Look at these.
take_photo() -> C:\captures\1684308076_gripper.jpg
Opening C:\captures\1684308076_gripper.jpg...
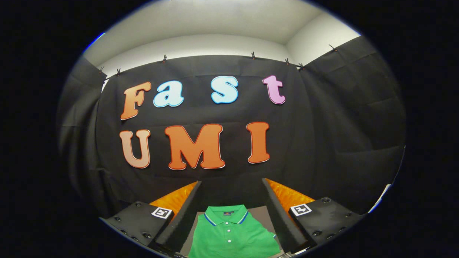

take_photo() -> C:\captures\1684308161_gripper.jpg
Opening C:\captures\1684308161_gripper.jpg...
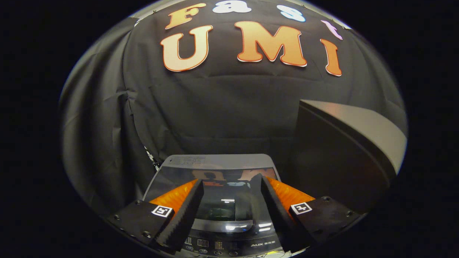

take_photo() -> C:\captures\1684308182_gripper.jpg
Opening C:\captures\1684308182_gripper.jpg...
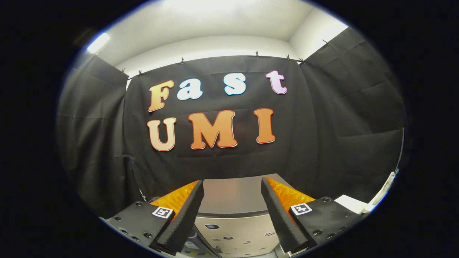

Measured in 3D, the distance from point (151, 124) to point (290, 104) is 131 centimeters.
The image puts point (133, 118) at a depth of 97 centimeters.
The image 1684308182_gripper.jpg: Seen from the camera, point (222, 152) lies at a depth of 94 centimeters.
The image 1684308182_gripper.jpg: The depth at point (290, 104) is 99 centimeters.
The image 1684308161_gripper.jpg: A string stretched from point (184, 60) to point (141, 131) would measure 58 centimeters.
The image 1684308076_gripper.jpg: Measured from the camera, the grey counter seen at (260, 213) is 41 centimeters away.
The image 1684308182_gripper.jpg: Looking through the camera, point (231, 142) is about 94 centimeters away.
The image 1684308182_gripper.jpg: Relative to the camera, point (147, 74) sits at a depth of 108 centimeters.
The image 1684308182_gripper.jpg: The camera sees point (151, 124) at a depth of 98 centimeters.
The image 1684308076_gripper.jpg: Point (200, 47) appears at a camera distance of 118 centimeters.
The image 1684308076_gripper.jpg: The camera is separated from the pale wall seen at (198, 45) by 118 centimeters.
